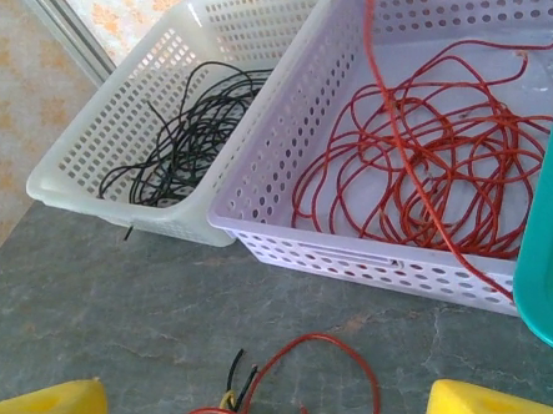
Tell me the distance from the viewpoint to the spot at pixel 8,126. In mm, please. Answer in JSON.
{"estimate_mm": 753}

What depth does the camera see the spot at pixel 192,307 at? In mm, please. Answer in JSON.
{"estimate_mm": 456}

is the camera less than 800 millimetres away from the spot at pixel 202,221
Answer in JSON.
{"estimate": true}

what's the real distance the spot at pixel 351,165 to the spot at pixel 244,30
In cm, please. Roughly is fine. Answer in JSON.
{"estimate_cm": 28}

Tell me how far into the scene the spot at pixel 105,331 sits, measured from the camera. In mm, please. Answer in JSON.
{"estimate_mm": 483}

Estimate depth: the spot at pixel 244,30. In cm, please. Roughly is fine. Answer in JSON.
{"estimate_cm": 64}

